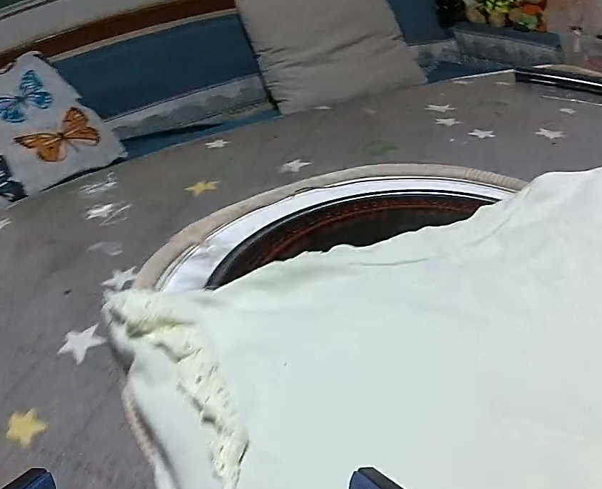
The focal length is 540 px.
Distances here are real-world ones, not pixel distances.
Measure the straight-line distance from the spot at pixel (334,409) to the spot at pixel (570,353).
~0.4 feet
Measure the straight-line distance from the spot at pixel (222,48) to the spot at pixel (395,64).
~2.1 feet
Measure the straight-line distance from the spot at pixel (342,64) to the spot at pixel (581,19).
~3.2 feet
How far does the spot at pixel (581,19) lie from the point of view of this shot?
~5.6 feet
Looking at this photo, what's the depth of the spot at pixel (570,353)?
~0.7 feet
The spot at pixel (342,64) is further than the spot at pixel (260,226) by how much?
~4.8 feet
